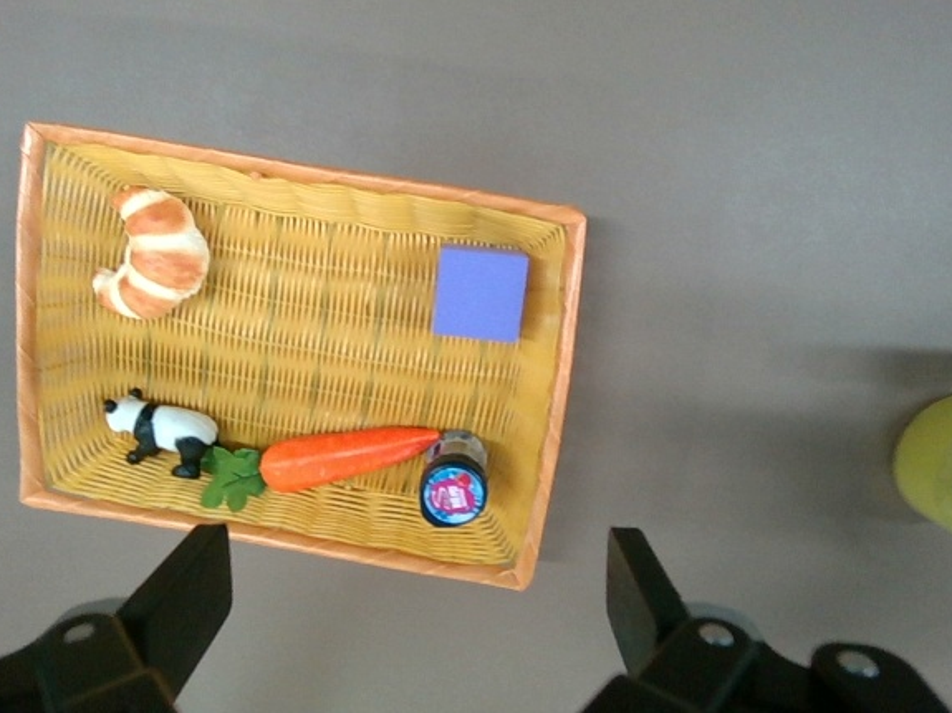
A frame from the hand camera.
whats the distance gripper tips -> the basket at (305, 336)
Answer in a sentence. The Euclidean distance from the gripper fingertips to the basket at (305, 336) is 371 millimeters.
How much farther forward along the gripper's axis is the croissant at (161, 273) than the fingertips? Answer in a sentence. The forward offset of the croissant at (161, 273) from the gripper's fingertips along the gripper's pointing direction is 300 millimeters.
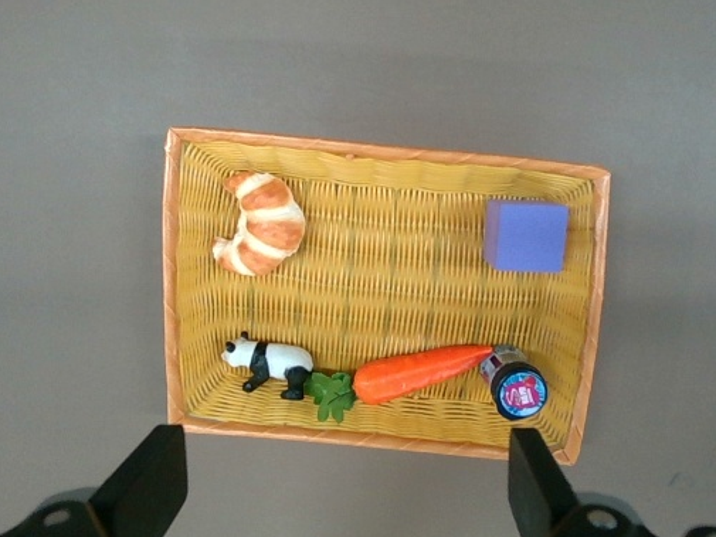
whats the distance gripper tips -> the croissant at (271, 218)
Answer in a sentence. The Euclidean distance from the gripper fingertips to the croissant at (271, 218) is 357 millimeters.
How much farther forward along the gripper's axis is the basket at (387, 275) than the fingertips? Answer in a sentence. The forward offset of the basket at (387, 275) from the gripper's fingertips along the gripper's pointing direction is 395 millimeters.
